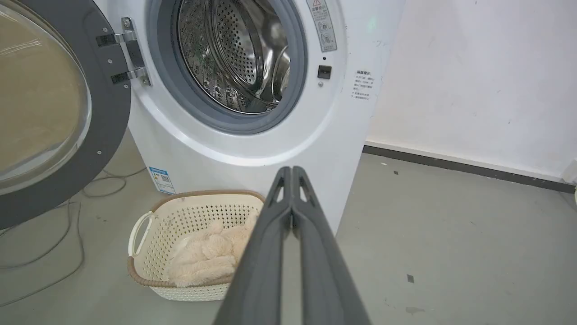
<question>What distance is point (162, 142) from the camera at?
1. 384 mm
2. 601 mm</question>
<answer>2</answer>
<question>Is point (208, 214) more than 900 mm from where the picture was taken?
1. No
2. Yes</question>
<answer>1</answer>
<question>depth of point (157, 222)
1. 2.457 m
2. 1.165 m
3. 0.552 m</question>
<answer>3</answer>
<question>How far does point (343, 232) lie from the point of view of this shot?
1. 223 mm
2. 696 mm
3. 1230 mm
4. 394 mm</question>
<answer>2</answer>
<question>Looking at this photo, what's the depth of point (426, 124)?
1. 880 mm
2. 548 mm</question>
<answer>1</answer>
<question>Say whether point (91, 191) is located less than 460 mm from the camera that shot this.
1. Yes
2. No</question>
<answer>2</answer>
